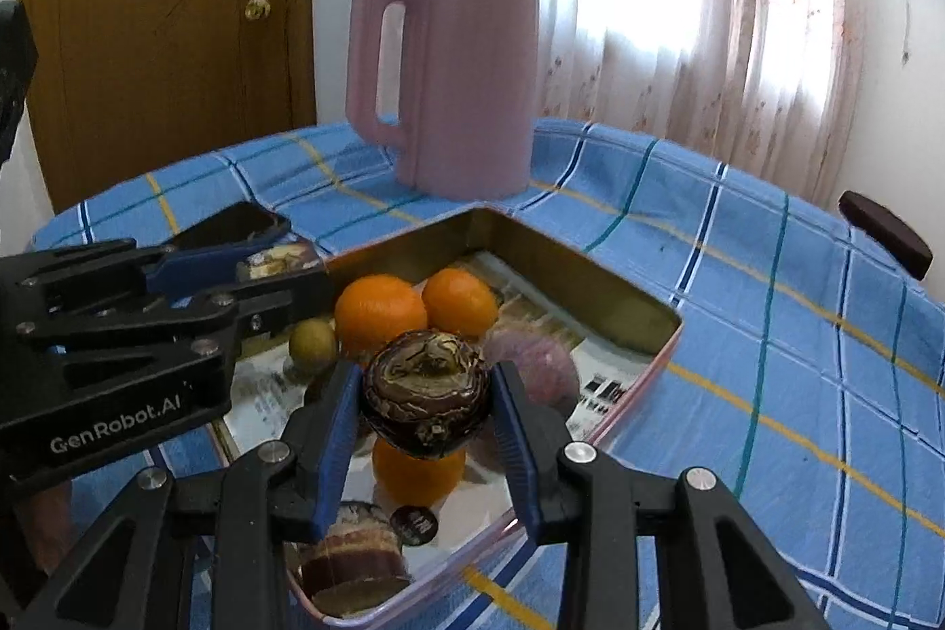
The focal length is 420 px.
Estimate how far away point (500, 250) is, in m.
0.270
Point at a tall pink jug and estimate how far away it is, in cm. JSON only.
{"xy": [468, 83], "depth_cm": 33.0}
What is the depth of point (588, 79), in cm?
99.7
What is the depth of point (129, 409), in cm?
6.5
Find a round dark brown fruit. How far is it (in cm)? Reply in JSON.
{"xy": [426, 396], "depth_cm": 10.6}
